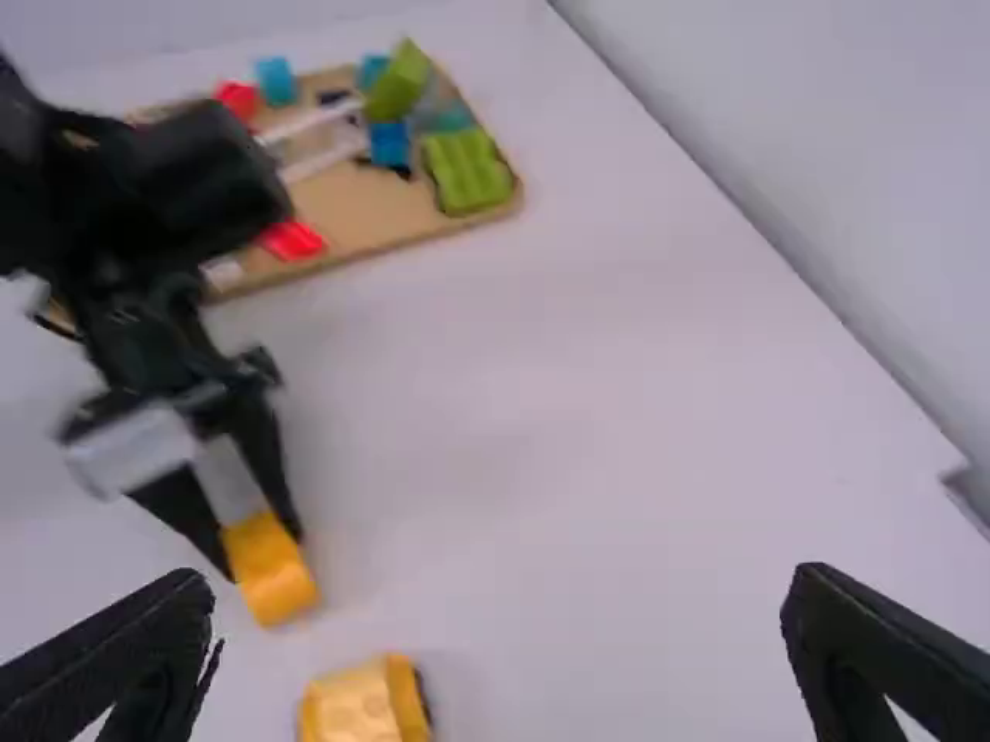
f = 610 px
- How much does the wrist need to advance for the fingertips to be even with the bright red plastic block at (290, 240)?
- Approximately 15.8in.
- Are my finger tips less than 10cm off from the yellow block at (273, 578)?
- Nope.
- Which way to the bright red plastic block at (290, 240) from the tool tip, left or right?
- Left.
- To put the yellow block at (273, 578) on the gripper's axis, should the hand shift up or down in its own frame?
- Down.
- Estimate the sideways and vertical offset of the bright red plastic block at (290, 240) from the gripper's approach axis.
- Left: 6.5in and down: 1.4in.
